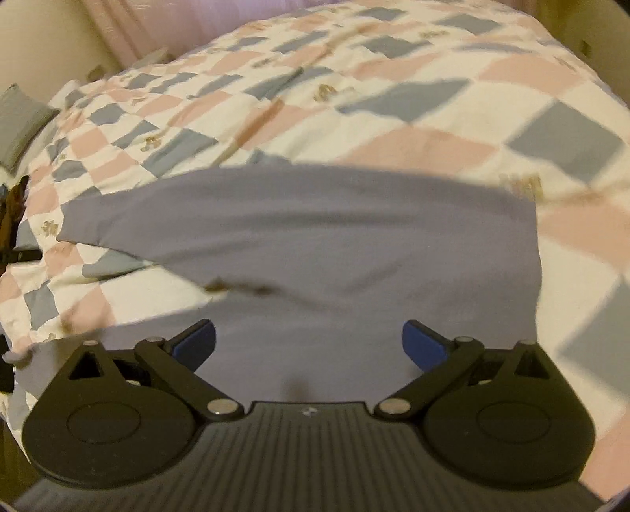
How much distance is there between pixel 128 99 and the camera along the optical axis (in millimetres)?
791

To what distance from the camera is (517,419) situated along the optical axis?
45 millimetres

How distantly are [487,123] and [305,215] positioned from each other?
279mm

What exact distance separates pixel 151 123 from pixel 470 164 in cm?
75.4

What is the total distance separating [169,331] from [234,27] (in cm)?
176.0

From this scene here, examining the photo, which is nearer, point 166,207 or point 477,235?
point 477,235

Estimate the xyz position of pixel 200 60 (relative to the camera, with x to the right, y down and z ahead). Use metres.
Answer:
(-0.387, -0.659, 0.792)

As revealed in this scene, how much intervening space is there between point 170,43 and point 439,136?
6.252 ft

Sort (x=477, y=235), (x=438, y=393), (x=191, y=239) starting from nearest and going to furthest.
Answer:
(x=438, y=393) → (x=477, y=235) → (x=191, y=239)

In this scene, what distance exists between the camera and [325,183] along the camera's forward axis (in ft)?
1.178

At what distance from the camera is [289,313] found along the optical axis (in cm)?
26.3

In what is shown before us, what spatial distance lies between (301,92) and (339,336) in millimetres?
445

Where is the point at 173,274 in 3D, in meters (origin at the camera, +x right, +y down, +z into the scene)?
(-0.187, 0.029, 0.360)

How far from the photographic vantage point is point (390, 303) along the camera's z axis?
9.95 inches

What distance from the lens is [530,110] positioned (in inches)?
11.23

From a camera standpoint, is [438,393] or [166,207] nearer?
[438,393]

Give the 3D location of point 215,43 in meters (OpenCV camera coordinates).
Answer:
(-0.371, -0.796, 0.859)

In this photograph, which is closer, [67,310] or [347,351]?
[347,351]

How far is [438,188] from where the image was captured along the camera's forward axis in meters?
0.312

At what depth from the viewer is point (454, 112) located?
35.0 cm

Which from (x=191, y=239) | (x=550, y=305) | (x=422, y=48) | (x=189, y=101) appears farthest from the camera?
(x=189, y=101)

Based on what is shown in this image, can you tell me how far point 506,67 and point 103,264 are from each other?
75.3cm

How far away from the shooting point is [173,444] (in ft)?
0.143
